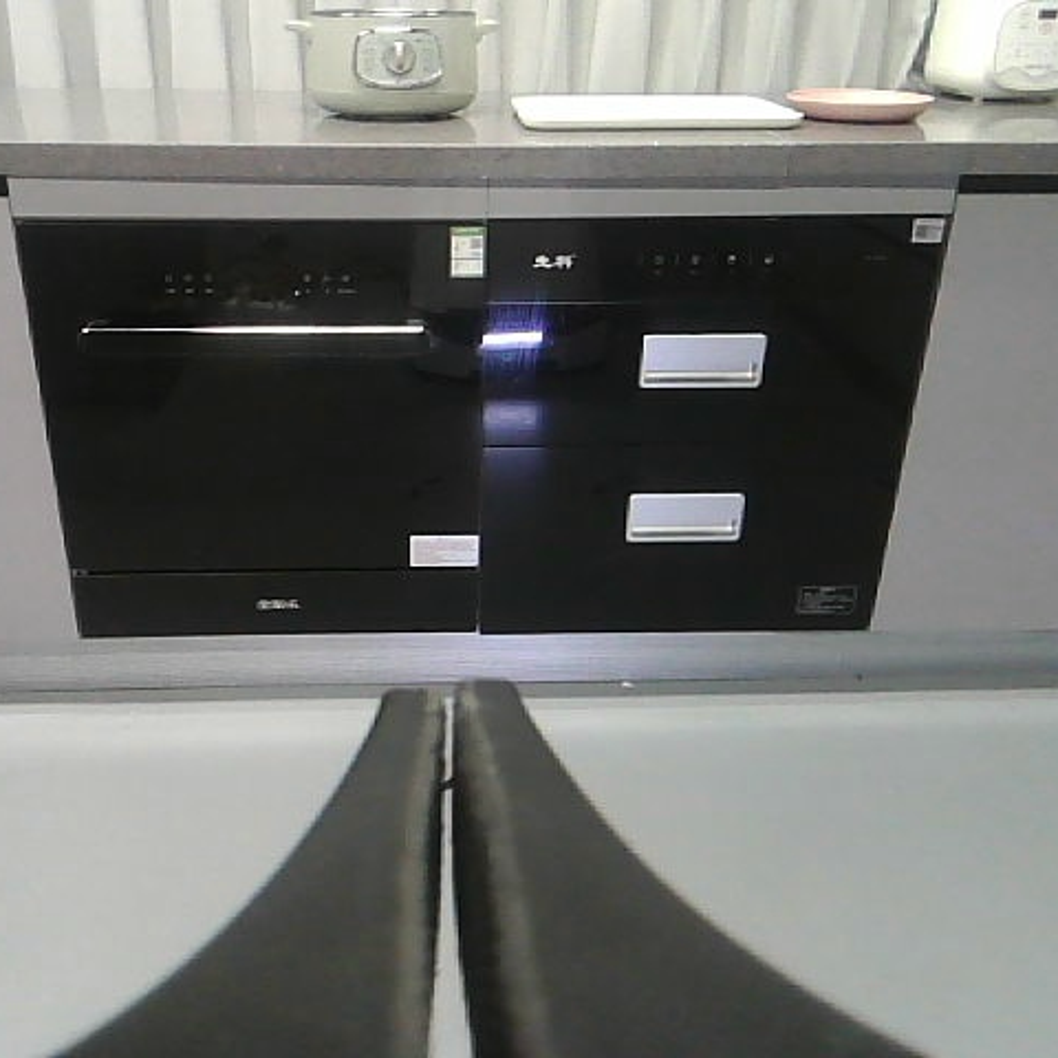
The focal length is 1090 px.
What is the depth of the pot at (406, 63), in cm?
151.6
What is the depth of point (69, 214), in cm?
134.7
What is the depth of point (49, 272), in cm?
137.6
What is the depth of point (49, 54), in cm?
186.9
